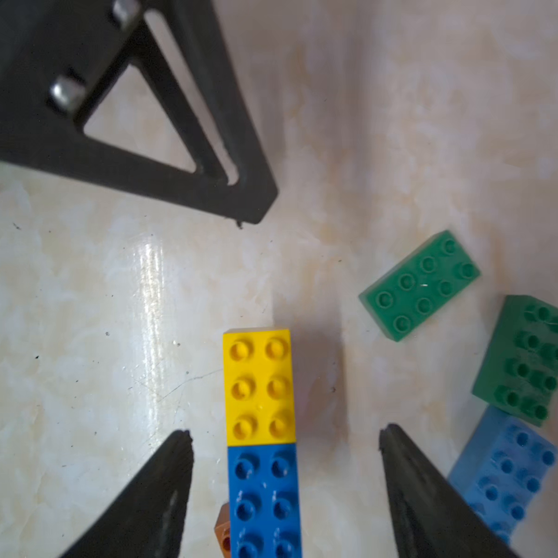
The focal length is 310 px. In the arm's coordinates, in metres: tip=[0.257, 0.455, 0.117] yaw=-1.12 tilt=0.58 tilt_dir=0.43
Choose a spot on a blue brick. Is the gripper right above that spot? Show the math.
Blue brick: pixel (264, 502)
Going straight down, the gripper lands at: (288, 403)
Offset right in the image ≈ -0.010 m
Offset up in the image ≈ -0.039 m
Image right, in the arm's axes = (cos(yaw), sin(yaw)) = (cos(-1.12), sin(-1.12)) = (0.436, -0.900)
Image up, in the arm's axes = (-sin(yaw), cos(yaw)) = (0.900, 0.436)
Move = offset right × image right + offset up × image up = -0.010 × (0.436, -0.900) + (-0.039) × (0.900, 0.436) = (-0.039, -0.008) m
Goal = tip + move = (0.257, 0.455) + (-0.039, -0.008) = (0.218, 0.447) m
Distance to move = √((-0.039)² + (-0.008)²) = 0.040 m
Lined up (within 0.02 m)? 0.040 ≥ 0.02, so no
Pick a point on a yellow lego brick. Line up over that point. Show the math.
Yellow lego brick: pixel (258, 376)
Going straight down, the gripper lands at: (288, 403)
Offset right in the image ≈ -0.014 m
Offset up in the image ≈ 0.011 m
Image right, in the arm's axes = (cos(yaw), sin(yaw)) = (cos(-1.12), sin(-1.12)) = (0.436, -0.900)
Image up, in the arm's axes = (-sin(yaw), cos(yaw)) = (0.900, 0.436)
Move = offset right × image right + offset up × image up = -0.014 × (0.436, -0.900) + 0.011 × (0.900, 0.436) = (0.004, 0.017) m
Goal = tip + move = (0.257, 0.455) + (0.004, 0.017) = (0.261, 0.472) m
Distance to move = √(0.004² + 0.017²) = 0.017 m
Lined up before the move (within 0.02 m)? 0.017 < 0.02, so yes
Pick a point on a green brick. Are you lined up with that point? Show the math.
Green brick: pixel (438, 270)
Going straight down, the gripper lands at: (288, 403)
Offset right in the image ≈ 0.088 m
Offset up in the image ≈ 0.062 m
Image right, in the arm's axes = (cos(yaw), sin(yaw)) = (cos(-1.12), sin(-1.12)) = (0.436, -0.900)
Image up, in the arm's axes = (-sin(yaw), cos(yaw)) = (0.900, 0.436)
Move = offset right × image right + offset up × image up = 0.088 × (0.436, -0.900) + 0.062 × (0.900, 0.436) = (0.094, -0.052) m
Goal = tip + move = (0.257, 0.455) + (0.094, -0.052) = (0.351, 0.403) m
Distance to move = √(0.094² + (-0.052)²) = 0.107 m
Lined up (within 0.02 m)? 0.107 ≥ 0.02, so no
